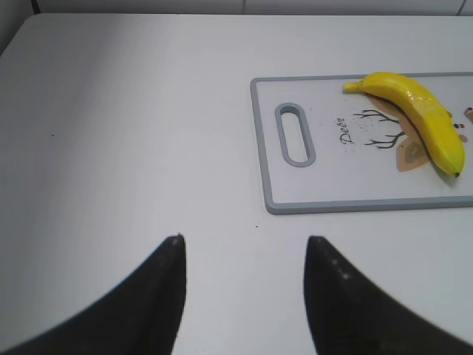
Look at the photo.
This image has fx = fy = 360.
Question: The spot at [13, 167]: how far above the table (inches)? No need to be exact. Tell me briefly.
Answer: Relative to the table, the height of the spot at [13, 167] is 0 inches.

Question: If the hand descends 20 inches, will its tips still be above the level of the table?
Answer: nope

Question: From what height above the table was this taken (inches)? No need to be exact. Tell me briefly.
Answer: The lens's height over the table is 13 inches.

